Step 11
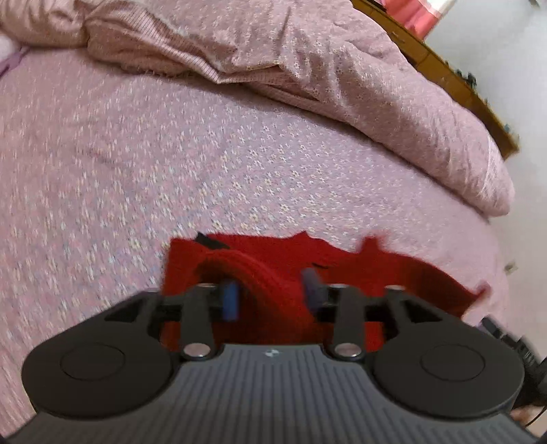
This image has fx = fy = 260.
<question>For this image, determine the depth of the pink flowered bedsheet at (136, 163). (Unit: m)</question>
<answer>Approximately 0.281m.</answer>
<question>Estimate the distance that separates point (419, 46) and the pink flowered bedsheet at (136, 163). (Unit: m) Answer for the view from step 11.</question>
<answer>Approximately 2.351m.</answer>
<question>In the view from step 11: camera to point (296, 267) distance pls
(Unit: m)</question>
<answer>Approximately 0.288m.</answer>
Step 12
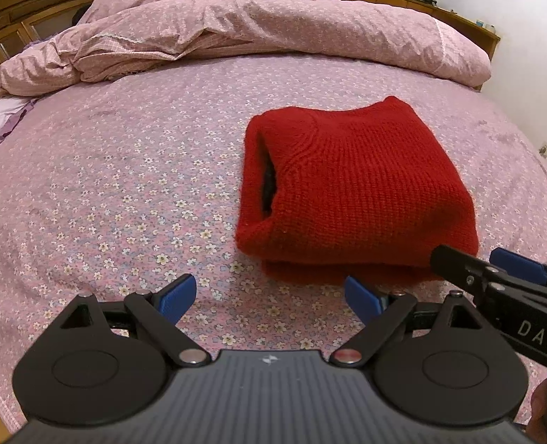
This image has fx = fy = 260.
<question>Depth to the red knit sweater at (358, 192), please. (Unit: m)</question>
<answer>Approximately 0.174m.</answer>
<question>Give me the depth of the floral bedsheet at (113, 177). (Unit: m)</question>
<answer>Approximately 0.288m.</answer>
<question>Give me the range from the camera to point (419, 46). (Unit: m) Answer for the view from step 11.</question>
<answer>Approximately 1.566m.</answer>
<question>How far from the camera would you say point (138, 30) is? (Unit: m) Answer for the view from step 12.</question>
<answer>Approximately 0.481m.</answer>
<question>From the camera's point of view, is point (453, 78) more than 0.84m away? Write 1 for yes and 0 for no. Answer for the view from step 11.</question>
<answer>1</answer>
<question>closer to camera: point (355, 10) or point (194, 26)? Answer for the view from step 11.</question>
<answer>Point (194, 26).</answer>
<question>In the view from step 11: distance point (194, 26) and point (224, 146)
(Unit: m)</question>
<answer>Approximately 0.239m.</answer>
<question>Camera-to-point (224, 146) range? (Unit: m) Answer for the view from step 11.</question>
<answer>Approximately 0.359m.</answer>
